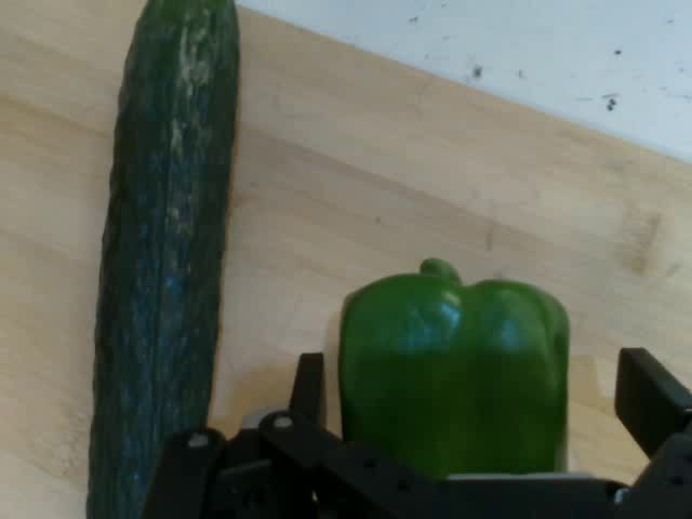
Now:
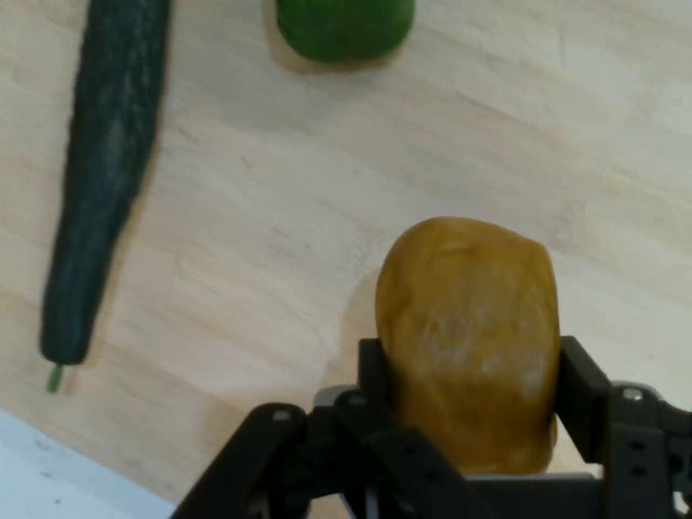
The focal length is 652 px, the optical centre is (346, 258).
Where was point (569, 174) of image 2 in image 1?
out of view
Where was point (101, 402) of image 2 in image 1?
out of view
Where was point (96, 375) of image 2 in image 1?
out of view
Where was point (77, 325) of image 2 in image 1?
out of view
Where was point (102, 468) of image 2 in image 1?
out of view
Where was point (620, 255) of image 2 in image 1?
out of view
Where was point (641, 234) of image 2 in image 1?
out of view
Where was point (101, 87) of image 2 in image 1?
out of view
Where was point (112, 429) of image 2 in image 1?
out of view
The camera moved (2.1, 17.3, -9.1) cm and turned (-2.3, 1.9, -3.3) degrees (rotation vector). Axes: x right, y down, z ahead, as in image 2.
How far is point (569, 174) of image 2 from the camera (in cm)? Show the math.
Match in image 1: out of view, so can't triangulate
Estimated depth ≈ 30.2 cm
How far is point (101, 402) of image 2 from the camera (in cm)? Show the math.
Match in image 1: out of view, so can't triangulate
Estimated depth ≈ 29.5 cm
